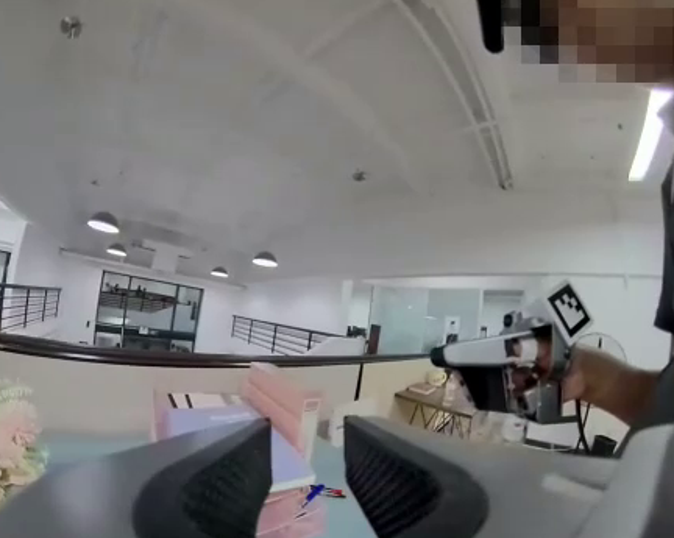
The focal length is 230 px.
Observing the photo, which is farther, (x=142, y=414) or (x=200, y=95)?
(x=200, y=95)

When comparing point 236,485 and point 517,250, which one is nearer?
point 236,485

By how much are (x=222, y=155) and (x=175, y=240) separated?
339.2 cm

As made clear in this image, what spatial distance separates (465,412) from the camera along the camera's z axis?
131.4 centimetres

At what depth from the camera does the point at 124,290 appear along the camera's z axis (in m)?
4.755

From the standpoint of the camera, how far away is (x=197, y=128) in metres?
2.659

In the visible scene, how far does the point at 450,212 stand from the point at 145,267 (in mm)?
7135

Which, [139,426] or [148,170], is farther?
[148,170]

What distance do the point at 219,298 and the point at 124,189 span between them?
3.477 metres

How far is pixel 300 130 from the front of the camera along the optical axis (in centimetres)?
288.2

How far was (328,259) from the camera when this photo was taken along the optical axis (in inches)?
188.81

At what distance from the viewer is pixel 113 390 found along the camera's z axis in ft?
1.497

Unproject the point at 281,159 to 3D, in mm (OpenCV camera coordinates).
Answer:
(-800, -1673, 3398)

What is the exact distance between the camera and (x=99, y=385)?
1.405 ft

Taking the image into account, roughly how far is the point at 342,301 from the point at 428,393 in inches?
129.83

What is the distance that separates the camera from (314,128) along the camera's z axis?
2853mm

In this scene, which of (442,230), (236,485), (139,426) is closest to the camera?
(236,485)

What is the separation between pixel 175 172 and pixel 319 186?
2480 mm

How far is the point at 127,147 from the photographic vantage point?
2.590m

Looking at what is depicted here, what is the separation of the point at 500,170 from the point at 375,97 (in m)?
1.864

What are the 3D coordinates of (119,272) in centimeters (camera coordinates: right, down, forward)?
(-572.9, -11.6, 474.2)

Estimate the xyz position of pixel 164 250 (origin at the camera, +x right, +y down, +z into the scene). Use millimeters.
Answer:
(-4463, -622, 5227)

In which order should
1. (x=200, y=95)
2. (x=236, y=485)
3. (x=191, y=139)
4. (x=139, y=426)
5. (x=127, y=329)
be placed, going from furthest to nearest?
(x=127, y=329), (x=191, y=139), (x=200, y=95), (x=139, y=426), (x=236, y=485)
